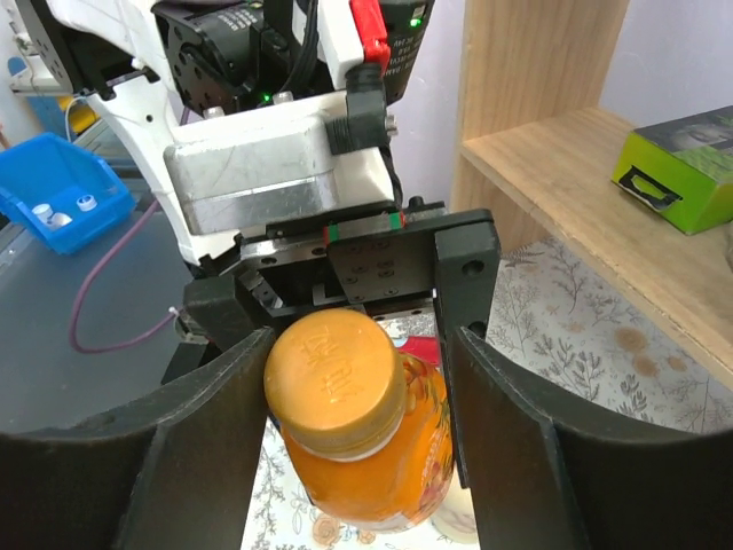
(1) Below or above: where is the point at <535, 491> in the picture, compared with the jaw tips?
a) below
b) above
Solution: a)
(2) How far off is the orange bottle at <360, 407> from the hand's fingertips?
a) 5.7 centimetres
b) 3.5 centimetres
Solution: b)
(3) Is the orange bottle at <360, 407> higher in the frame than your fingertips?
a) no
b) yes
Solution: a)
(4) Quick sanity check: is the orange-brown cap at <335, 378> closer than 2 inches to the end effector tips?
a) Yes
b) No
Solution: a)
